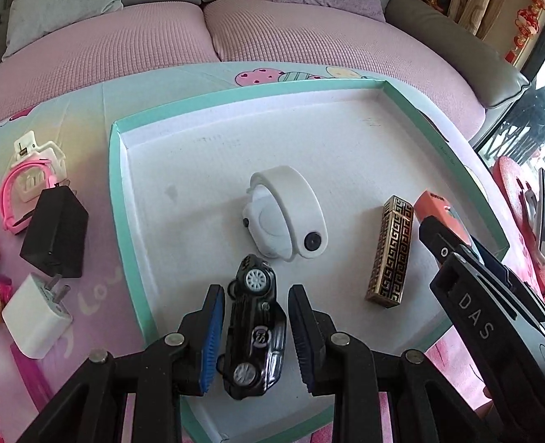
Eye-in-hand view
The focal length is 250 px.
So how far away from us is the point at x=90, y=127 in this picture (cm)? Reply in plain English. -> It's roughly 18.7 cm from the lens.
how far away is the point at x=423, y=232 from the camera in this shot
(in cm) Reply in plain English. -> It's about 14.4 cm away.
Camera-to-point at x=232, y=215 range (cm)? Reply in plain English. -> 16.6 cm from the camera.
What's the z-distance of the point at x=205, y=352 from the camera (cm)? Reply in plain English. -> Maybe 7.6 cm.
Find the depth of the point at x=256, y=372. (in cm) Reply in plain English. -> Around 9.6 cm.
